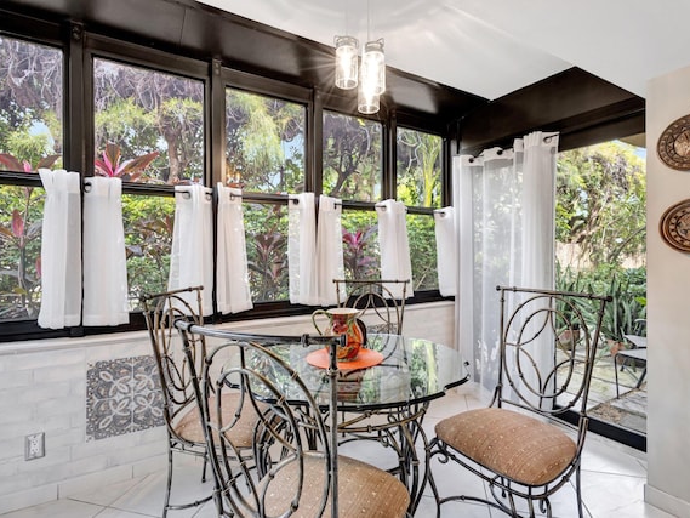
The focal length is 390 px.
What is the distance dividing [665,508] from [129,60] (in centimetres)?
360

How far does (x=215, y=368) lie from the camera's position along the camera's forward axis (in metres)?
2.32

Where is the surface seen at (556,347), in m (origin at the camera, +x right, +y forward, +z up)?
(1.48, 2.75, -0.62)

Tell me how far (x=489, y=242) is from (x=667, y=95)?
1.47m

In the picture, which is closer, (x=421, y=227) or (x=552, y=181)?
(x=552, y=181)

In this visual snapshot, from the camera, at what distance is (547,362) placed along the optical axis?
2.73 meters

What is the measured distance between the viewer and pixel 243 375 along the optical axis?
0.98 metres

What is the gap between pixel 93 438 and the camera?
6.51 ft

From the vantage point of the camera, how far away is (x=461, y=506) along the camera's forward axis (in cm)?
193

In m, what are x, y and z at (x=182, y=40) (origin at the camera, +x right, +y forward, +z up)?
(-0.95, 2.25, 1.27)

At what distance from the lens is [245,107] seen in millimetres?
2608

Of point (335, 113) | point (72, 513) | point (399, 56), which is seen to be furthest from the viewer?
point (335, 113)

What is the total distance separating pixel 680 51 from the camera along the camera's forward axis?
1693mm

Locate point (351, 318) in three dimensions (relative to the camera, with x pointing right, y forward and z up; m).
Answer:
(0.02, 1.58, -0.24)

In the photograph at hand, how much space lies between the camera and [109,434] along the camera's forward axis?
2.03 meters

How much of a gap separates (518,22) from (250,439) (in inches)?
84.3

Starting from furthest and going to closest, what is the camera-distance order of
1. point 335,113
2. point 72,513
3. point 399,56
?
1. point 335,113
2. point 399,56
3. point 72,513

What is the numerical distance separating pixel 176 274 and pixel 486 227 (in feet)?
7.65

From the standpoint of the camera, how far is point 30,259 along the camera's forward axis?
1985 mm

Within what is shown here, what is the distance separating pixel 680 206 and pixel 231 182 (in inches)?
94.6

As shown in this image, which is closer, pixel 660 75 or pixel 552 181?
pixel 660 75

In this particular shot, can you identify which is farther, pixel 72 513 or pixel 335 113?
pixel 335 113

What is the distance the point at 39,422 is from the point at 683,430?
9.91ft
